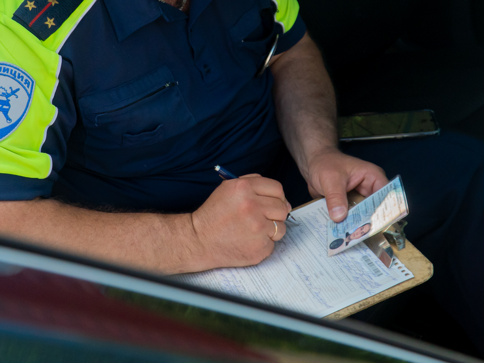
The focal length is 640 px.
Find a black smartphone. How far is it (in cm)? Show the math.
Pixel: (387, 125)
Edge pixels: (338, 128), (437, 123)
Size in the image = sqrt((437 - 338)^2 + (128 - 123)^2) = 99 px
Physical size: about 14.1 cm
Depth = focal length * physical size / size in the image = 640 * 14.1 / 99 = 91.2 cm
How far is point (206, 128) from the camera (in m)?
0.800
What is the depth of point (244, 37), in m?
0.837
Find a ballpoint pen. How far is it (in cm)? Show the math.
Pixel: (231, 176)
Edge pixels: (215, 167), (298, 223)
Size in the image = sqrt((298 - 215)^2 + (223 - 167)^2) = 100 px
Physical size: about 11.7 cm
Depth = focal length * physical size / size in the image = 640 * 11.7 / 100 = 74.9 cm
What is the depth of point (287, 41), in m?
0.952
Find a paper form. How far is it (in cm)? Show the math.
Pixel: (306, 271)
Edge pixels: (175, 278), (403, 265)
Size in the image = sqrt((403 - 175)^2 + (278 - 265)^2) = 228 px
Physical size: about 24.0 cm
Depth = focal length * physical size / size in the image = 640 * 24.0 / 228 = 67.4 cm
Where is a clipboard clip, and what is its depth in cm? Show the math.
Pixel: (396, 234)
Edge pixels: (397, 250), (398, 221)
Size in the image = sqrt((398 - 397)^2 + (250 - 221)^2) = 29 px
Physical size: about 3.1 cm
Depth = focal length * physical size / size in the image = 640 * 3.1 / 29 = 68.4 cm
